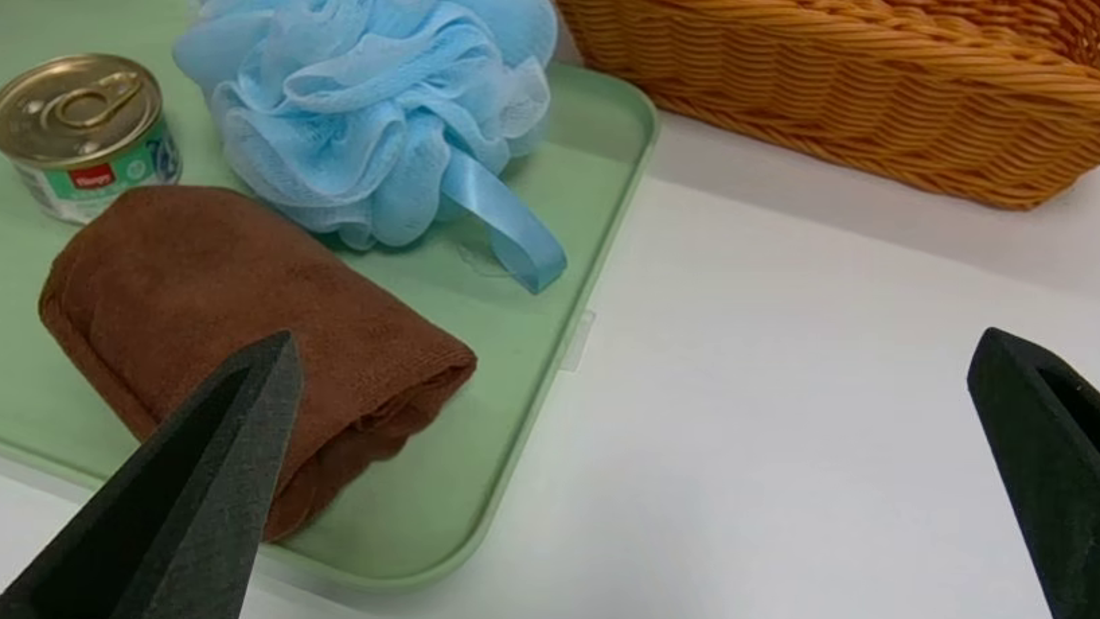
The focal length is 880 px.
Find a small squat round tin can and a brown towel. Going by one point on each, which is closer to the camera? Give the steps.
Small squat round tin can: pixel (81, 136), depth ~ 33.3 cm
Brown towel: pixel (188, 273), depth ~ 27.2 cm
Comparison: 27.2 < 33.3
Closer to the camera: brown towel
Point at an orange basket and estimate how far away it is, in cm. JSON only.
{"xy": [959, 49], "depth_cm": 30.9}
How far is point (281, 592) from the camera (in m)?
0.277
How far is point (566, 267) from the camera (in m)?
0.343
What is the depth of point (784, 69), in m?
0.353
